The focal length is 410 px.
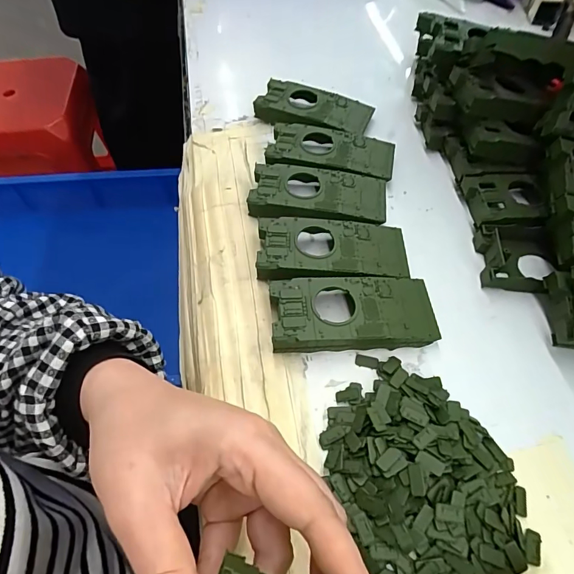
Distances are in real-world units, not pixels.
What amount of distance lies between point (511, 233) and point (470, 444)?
15.8 cm

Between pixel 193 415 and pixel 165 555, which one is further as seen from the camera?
pixel 193 415

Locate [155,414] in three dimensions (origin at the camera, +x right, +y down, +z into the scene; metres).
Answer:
(-0.056, 0.054, 0.170)

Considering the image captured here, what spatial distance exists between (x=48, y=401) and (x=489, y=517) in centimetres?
22.8

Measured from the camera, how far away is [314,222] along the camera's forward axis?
0.292 m

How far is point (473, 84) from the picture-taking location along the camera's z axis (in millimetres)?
314

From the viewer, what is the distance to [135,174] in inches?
25.86

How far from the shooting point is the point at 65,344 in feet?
0.681

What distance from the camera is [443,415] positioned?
0.229 m

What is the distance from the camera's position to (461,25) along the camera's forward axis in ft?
1.150

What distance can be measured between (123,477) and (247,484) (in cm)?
4.8

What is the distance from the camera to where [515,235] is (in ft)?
0.972

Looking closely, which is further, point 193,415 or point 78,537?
point 78,537

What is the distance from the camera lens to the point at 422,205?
0.330 metres

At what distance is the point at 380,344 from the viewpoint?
0.833 feet

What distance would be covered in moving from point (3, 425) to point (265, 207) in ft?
0.718

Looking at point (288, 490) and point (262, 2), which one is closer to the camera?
point (288, 490)

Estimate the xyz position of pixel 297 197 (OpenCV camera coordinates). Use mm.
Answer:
(8, -68, 310)

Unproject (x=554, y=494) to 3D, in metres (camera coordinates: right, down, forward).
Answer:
(0.141, 0.109, 0.215)

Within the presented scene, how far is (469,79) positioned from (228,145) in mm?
205

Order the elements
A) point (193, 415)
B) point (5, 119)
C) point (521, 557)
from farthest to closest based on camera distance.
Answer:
point (5, 119) > point (521, 557) > point (193, 415)

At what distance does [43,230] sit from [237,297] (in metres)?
0.582

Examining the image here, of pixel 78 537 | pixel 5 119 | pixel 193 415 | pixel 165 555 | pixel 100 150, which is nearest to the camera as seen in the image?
pixel 165 555
